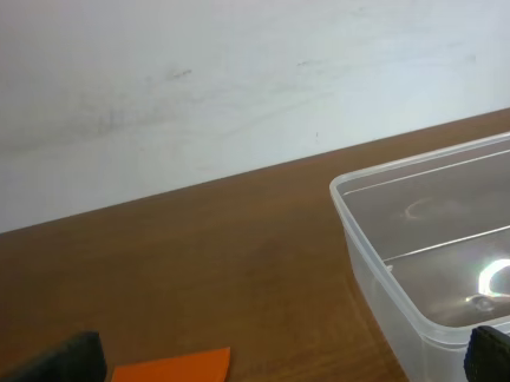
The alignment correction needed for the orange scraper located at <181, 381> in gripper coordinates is 3.2 in to the left and 6.7 in down.
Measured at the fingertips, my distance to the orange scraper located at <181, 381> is 9.1 in.
